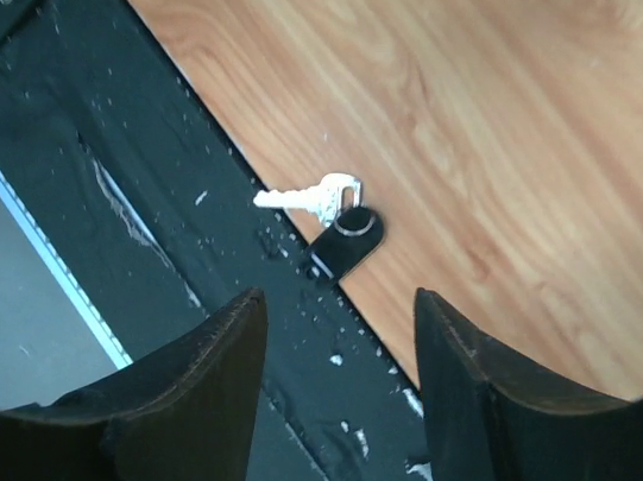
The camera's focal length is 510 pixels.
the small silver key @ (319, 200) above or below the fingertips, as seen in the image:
above
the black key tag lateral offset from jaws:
0.3 inches to the right
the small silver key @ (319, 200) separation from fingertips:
4.0 inches
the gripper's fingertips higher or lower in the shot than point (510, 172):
lower
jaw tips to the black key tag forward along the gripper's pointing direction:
2.7 inches
